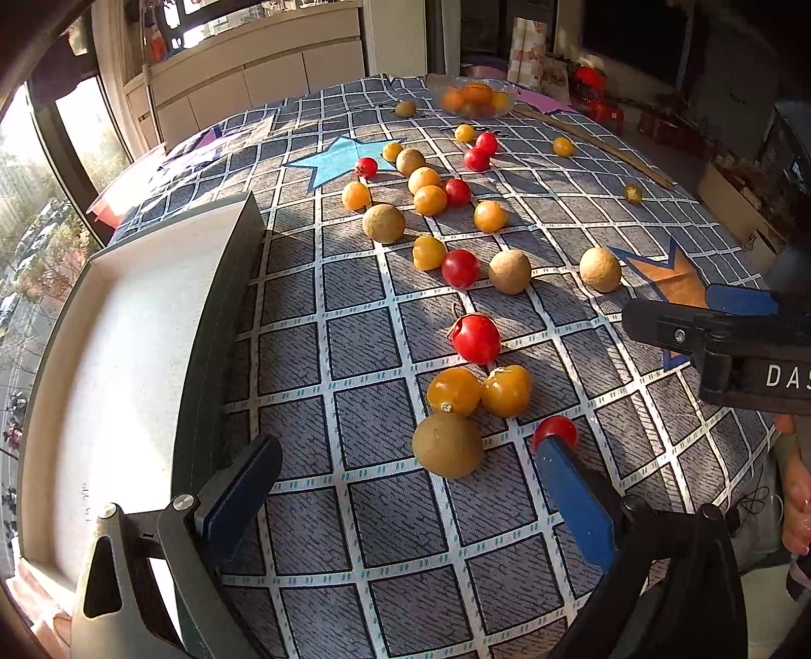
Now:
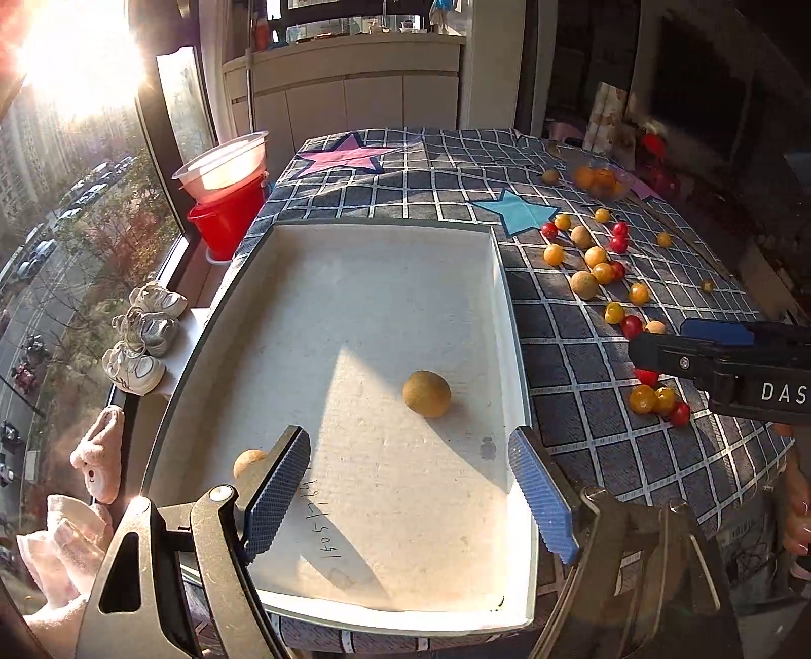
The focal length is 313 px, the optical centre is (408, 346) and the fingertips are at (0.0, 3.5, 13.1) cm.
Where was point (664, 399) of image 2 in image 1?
[499, 392]
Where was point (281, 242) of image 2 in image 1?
[102, 273]
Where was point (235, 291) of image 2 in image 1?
[59, 337]
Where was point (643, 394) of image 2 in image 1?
[449, 386]
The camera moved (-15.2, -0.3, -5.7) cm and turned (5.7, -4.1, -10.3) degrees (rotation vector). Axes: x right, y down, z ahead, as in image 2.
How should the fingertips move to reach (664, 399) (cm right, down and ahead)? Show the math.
Match in image 1: (499, 392)
Lens distortion: too large to triangulate
Depth ≈ 17.5 cm
Right of the camera ≈ 19.2 cm
Down from the camera ≈ 4.0 cm
Offset = (right, down, depth) − fingertips = (19.2, 4.0, 17.5) − (0.0, 3.5, 13.1) = (19.2, 0.5, 4.4) cm
Between the fingers? no
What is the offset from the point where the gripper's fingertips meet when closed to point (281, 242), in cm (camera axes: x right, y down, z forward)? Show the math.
Match in image 1: (102, 273)
Lens distortion: too large to triangulate
Depth ≈ 27.5 cm
Right of the camera ≈ -12.4 cm
Down from the camera ≈ -10.1 cm
Offset = (right, down, depth) − fingertips = (-12.4, -10.1, 27.5) − (0.0, 3.5, 13.1) = (-12.4, -13.6, 14.4) cm
Between the fingers? no
